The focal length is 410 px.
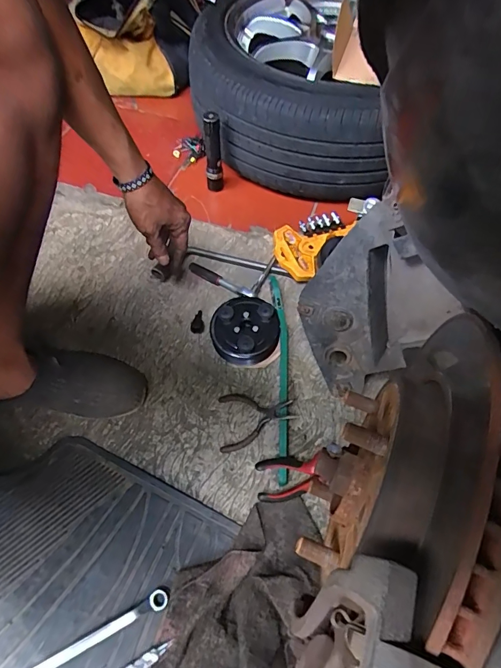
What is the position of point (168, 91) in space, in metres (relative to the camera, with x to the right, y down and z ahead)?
(-0.213, -0.633, 1.083)

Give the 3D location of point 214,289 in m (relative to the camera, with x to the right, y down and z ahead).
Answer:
(-0.064, -0.081, 0.749)

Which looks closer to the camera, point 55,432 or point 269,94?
point 55,432

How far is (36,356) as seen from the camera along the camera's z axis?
0.602 m

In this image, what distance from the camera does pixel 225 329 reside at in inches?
26.60

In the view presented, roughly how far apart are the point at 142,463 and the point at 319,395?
0.937ft

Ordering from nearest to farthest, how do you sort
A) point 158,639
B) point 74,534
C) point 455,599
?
point 455,599, point 158,639, point 74,534

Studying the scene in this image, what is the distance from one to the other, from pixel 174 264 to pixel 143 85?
26.17 inches

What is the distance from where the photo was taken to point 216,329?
2.234ft

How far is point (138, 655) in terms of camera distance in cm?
49.0

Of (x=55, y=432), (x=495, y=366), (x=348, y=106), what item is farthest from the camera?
(x=348, y=106)

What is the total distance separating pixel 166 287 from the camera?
2.487 ft

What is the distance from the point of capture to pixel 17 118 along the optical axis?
37.6cm

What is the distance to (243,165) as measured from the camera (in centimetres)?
83.7

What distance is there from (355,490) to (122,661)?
0.429m

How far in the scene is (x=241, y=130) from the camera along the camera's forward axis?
77.9cm

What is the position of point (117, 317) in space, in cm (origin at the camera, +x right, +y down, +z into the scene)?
(-23.2, -2.8, 72.2)

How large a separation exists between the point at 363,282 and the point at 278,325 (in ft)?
0.618

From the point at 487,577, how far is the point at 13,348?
56.4cm

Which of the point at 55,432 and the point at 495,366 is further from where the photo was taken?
the point at 55,432

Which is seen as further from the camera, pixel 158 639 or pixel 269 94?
pixel 269 94

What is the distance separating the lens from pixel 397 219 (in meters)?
0.458

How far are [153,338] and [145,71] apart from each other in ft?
2.475
